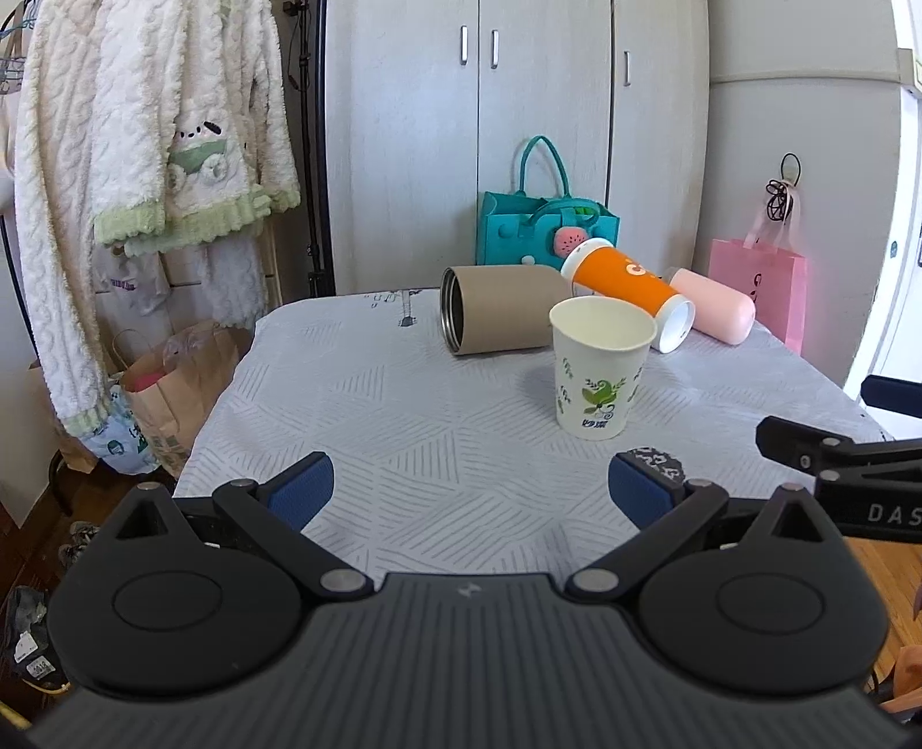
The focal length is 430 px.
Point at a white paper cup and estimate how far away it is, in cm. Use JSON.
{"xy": [603, 336], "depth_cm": 25.1}
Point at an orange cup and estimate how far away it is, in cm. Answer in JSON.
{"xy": [597, 266], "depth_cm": 43.0}
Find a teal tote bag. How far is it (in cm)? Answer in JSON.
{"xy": [517, 227], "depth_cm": 82.3}
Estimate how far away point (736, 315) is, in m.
0.396
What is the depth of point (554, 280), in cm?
36.7
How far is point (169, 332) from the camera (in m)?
1.072
